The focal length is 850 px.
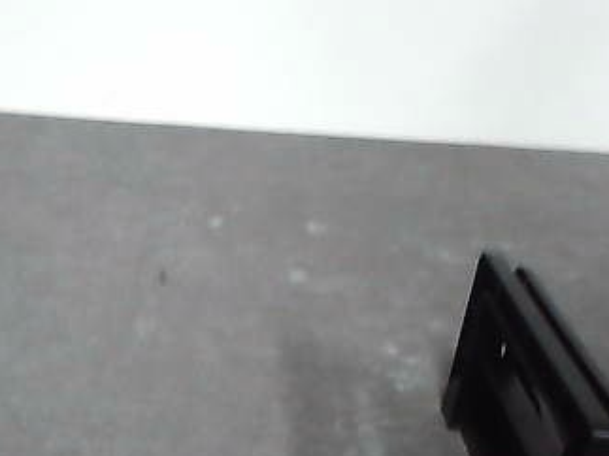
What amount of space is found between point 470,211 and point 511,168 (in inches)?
4.27

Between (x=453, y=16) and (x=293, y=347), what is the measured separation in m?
0.382

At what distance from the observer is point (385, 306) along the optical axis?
470 millimetres

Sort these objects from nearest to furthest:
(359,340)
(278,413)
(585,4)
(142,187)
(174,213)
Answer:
1. (278,413)
2. (359,340)
3. (174,213)
4. (142,187)
5. (585,4)

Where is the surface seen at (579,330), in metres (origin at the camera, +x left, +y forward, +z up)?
(-0.146, 0.471, -0.056)

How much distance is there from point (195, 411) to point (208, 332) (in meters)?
0.069

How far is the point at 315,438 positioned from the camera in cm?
35.3

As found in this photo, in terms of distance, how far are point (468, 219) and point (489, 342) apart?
26.4 centimetres

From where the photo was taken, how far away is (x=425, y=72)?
72.3cm

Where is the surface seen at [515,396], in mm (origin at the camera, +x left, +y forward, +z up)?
(-78, 320, -62)

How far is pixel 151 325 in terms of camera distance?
1.384 feet

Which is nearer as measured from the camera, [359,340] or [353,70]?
[359,340]

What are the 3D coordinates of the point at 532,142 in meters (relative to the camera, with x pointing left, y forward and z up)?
(-0.190, 0.756, 0.070)

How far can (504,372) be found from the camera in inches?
13.06

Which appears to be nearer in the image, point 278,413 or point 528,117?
point 278,413

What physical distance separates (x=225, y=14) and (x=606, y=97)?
31.7 centimetres

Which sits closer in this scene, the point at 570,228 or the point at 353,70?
the point at 570,228

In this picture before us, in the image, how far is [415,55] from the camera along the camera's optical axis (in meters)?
0.716

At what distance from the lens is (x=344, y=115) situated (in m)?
0.731

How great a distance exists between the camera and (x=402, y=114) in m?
0.736

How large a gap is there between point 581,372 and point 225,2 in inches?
19.19

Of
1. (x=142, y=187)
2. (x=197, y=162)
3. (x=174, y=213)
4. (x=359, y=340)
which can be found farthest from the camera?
(x=197, y=162)

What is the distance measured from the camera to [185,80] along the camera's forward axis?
27.89 inches
